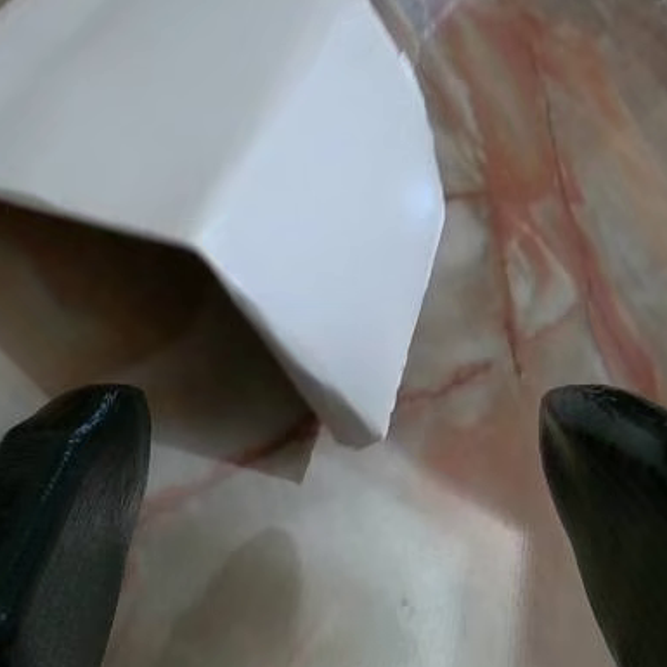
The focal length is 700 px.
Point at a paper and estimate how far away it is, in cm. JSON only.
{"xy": [201, 134], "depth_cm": 11.7}
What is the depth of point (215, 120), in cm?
12.0
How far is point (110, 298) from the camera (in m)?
0.126
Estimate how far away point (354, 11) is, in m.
0.149
